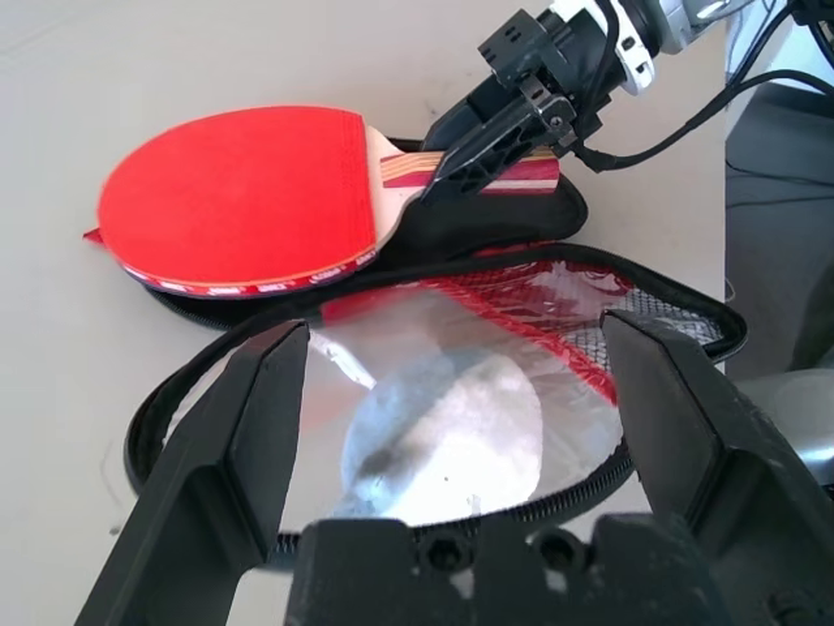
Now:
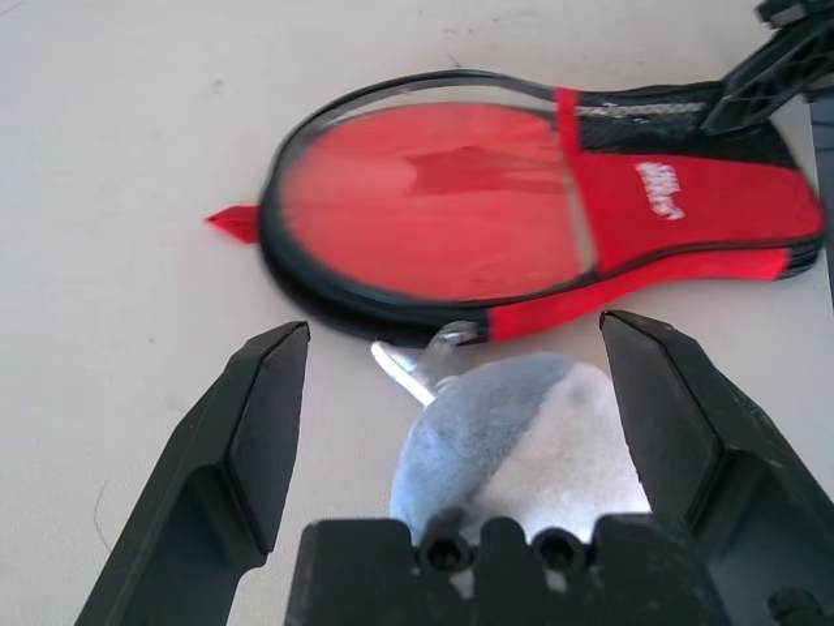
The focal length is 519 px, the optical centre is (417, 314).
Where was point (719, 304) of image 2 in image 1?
hidden
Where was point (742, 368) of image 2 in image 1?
hidden
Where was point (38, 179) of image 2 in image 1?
[87, 199]
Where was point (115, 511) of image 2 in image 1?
hidden
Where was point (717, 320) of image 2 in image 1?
hidden
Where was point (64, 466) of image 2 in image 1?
[114, 447]
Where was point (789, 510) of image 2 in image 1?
on the gripper
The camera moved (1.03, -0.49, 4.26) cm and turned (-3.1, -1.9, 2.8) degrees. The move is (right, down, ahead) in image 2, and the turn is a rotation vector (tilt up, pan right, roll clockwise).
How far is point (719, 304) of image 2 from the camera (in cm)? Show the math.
Same point in image 1: hidden, so can't triangulate
Estimated depth ≈ 26.4 cm
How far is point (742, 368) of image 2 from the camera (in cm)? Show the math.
Same point in image 1: hidden, so can't triangulate
Estimated depth ≈ 24.2 cm
